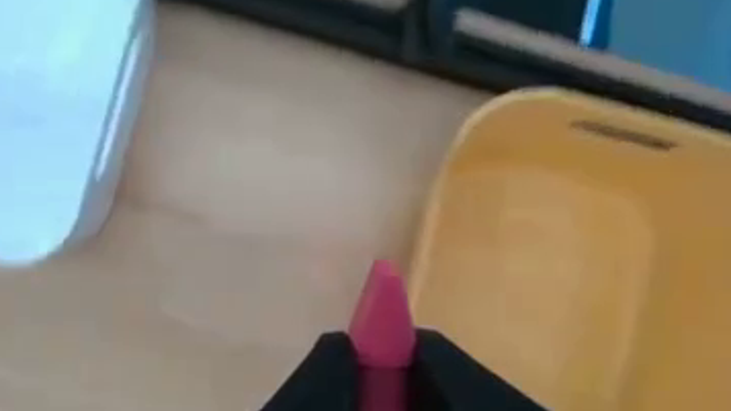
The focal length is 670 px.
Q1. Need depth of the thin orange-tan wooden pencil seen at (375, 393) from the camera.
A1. 9.9 centimetres

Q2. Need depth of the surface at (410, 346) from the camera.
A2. 10.0 centimetres

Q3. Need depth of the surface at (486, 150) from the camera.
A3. 30.8 centimetres

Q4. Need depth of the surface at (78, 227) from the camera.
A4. 23.3 centimetres

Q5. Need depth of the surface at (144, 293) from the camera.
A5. 30.2 centimetres

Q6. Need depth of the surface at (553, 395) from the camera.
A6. 32.6 centimetres

